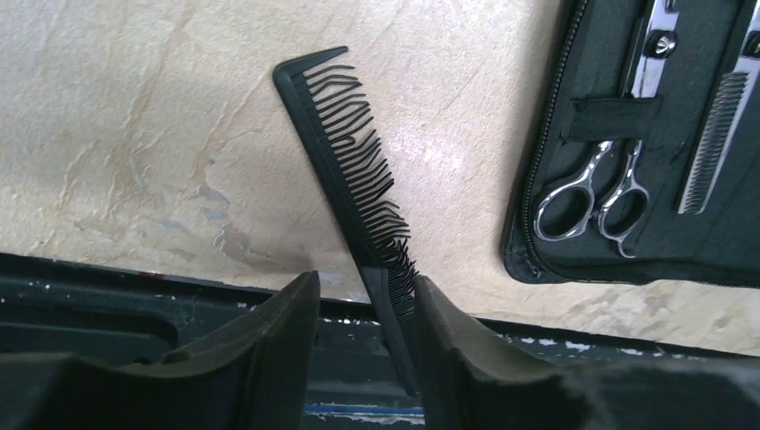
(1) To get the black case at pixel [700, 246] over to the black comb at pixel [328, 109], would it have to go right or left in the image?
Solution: Left
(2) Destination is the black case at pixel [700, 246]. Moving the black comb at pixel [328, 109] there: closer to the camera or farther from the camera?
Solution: Farther
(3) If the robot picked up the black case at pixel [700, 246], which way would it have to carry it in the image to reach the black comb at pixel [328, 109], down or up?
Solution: Up
